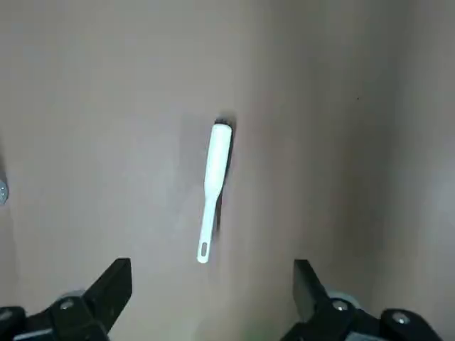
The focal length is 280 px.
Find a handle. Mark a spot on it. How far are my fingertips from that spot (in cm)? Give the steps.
Where the fingertips would meet: pixel (214, 263), depth: about 15.6 cm
Handle: pixel (210, 202), depth: about 56.2 cm
Forward = object depth - fingertip depth = 56.2 - 15.6 = 40.6 cm
Right of the fingertips: about -2.8 cm
Down from the fingertips: about 0.7 cm
Straight-line distance = sqrt(forward^2 + right^2 + down^2) = sqrt(40.6^2 + (-2.8)^2 + 0.7^2) = 40.7 cm
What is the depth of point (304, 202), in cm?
61.4
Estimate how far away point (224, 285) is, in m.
0.648
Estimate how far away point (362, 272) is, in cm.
64.8
